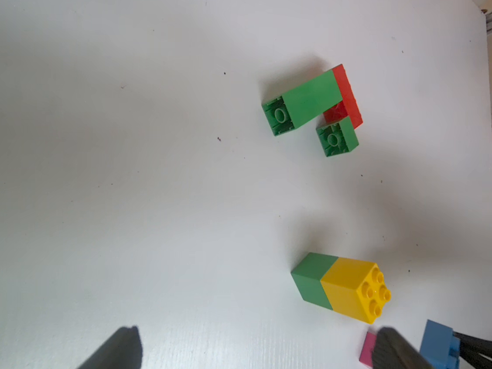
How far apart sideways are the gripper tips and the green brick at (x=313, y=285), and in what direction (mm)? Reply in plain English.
Compared with the fingertips, the green brick at (x=313, y=285) sits off to the side by 49 mm to the right.
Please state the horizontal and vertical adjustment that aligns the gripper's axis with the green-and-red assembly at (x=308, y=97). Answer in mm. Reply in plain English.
The sideways and vertical offset from the gripper's axis to the green-and-red assembly at (x=308, y=97) is 47 mm to the right and 28 mm up.
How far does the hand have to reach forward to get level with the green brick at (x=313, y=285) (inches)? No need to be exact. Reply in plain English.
Moving straight along its axis, the tool tip reaches the level of the green brick at (x=313, y=285) after 5 in.
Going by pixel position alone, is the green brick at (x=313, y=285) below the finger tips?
No.
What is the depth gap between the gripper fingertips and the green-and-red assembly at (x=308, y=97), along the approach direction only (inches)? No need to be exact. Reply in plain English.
Ignoring sideways offset, the green-and-red assembly at (x=308, y=97) is ahead of the fingertips along the tool axis by 8 in.
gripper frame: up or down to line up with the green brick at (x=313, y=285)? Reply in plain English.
In the gripper frame, the vertical direction toward the green brick at (x=313, y=285) is down.
